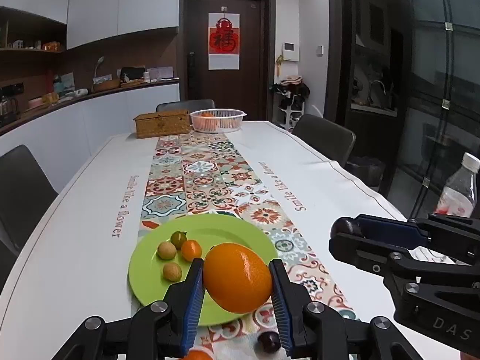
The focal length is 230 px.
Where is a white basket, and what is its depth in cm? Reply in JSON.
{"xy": [217, 120], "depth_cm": 91.8}
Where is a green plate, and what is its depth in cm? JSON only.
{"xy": [224, 228], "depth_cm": 38.0}
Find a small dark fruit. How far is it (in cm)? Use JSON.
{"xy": [269, 342], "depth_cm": 20.8}
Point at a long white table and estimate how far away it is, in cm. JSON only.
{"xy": [66, 215], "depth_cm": 42.7}
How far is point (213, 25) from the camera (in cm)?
173.8
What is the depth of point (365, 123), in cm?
191.7
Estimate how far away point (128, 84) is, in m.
1.57
